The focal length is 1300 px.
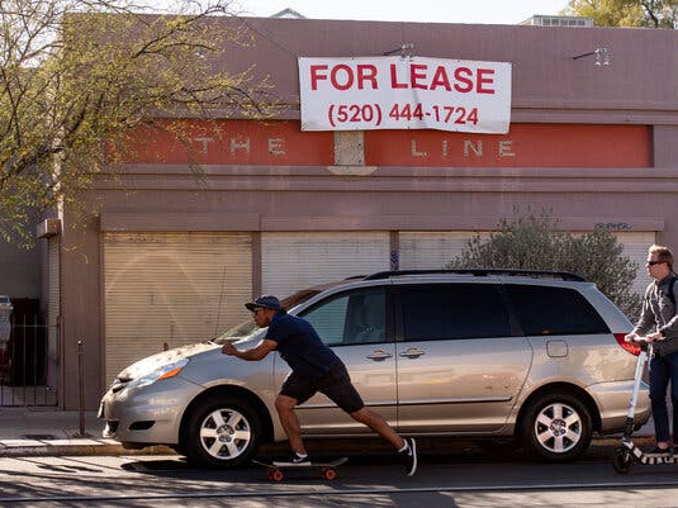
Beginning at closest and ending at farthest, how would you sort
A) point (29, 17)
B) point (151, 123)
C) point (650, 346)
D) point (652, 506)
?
point (652, 506) → point (650, 346) → point (29, 17) → point (151, 123)

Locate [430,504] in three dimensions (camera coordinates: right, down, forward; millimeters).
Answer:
(670, 1843, 9521)

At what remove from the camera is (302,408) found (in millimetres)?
11705

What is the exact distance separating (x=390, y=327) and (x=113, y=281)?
670 centimetres

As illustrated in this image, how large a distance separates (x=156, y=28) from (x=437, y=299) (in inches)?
254

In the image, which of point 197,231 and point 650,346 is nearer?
point 650,346

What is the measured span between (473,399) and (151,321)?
7050 mm

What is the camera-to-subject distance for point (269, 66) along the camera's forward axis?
18.2m

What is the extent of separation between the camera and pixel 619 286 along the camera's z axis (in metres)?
16.7

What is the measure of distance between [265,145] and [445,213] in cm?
278

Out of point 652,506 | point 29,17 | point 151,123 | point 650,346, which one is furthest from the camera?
point 151,123

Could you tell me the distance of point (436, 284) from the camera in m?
12.3

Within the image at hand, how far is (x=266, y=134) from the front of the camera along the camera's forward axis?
18255mm

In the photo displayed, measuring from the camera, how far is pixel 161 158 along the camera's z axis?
1779cm

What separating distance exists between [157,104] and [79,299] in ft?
11.4

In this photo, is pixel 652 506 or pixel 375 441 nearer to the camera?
pixel 652 506

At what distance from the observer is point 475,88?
740 inches

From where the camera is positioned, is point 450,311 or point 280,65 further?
point 280,65

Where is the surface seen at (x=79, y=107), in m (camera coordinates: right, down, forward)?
(-2.97, -1.68, 14.83)

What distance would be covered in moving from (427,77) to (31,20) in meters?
6.32

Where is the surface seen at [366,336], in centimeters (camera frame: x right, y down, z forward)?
(26, 76, 1198)

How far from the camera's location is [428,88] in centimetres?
1860

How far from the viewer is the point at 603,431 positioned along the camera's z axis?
40.2 ft
